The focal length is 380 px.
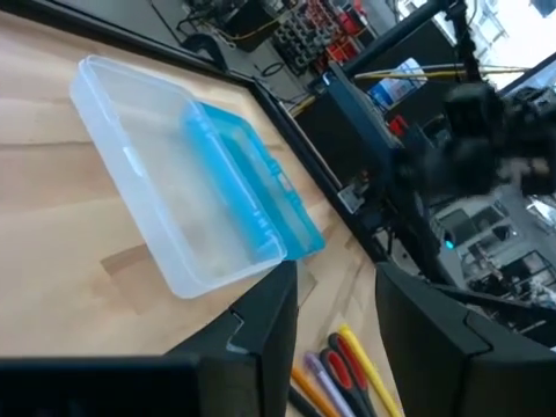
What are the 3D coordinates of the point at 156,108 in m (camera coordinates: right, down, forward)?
(-0.128, -0.107, 0.409)

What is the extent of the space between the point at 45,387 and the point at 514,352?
62 millimetres

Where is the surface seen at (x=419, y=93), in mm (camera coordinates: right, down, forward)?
(621, -504, 1601)

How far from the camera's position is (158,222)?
27.3 centimetres

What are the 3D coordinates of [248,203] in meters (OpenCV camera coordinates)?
(-0.031, -0.005, 0.403)

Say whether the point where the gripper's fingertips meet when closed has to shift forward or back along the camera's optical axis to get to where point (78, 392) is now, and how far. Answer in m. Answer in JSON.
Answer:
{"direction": "back", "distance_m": 0.072}

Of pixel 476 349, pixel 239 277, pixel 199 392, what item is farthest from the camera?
pixel 239 277

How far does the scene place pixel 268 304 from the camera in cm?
7.7

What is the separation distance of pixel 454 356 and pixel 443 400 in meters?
0.011

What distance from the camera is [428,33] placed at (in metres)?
1.543

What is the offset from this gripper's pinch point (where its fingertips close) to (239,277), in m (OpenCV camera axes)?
(-0.050, 0.039, 0.218)

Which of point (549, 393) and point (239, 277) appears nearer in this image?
point (549, 393)

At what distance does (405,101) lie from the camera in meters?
1.622

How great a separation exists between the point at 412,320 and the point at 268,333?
0.032 meters

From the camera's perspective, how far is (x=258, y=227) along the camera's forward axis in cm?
39.5

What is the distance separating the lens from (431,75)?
1.575 meters

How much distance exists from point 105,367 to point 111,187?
0.283m

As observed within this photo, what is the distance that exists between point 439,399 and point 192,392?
0.050m

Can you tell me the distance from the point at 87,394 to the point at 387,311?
0.234 ft

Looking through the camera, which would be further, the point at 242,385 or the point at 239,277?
the point at 239,277

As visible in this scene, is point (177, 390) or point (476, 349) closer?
point (177, 390)

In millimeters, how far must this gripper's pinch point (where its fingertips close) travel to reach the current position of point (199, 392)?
77

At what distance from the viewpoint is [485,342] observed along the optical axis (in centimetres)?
5.9

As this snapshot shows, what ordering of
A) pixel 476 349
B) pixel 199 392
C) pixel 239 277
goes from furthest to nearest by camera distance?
pixel 239 277, pixel 476 349, pixel 199 392

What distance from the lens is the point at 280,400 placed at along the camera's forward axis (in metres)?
0.078

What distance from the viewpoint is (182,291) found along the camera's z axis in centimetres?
26.8
